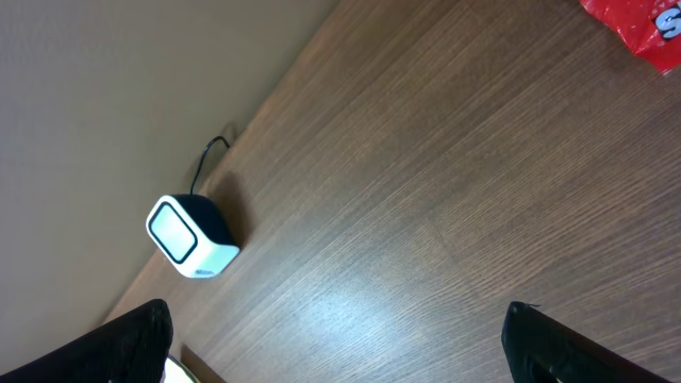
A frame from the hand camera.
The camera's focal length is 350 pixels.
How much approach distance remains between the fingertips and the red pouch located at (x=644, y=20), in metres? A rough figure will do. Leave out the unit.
0.22
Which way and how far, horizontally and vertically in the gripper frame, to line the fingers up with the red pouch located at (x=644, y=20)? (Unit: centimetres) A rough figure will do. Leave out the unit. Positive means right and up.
(+23, +8)
